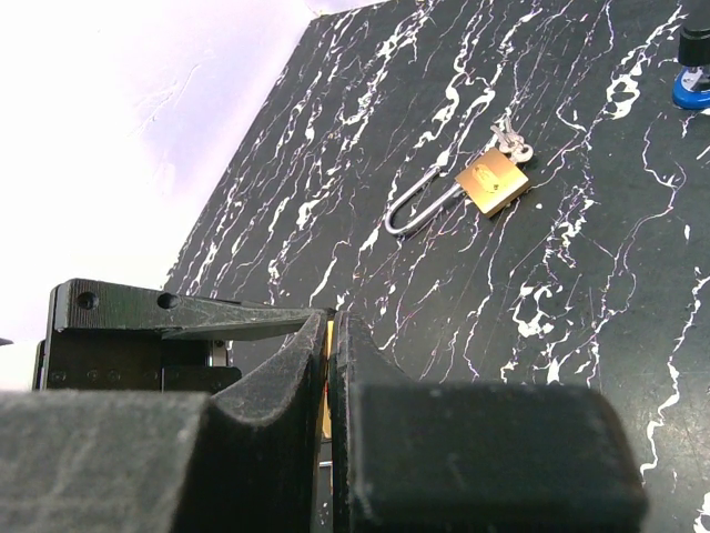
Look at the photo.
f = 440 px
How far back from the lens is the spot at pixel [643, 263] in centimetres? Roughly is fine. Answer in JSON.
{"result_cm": 29}
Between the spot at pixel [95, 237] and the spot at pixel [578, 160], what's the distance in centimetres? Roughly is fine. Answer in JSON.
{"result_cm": 65}
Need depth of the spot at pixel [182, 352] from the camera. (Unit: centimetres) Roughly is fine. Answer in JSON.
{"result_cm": 23}
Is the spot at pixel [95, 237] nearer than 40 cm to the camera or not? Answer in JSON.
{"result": false}
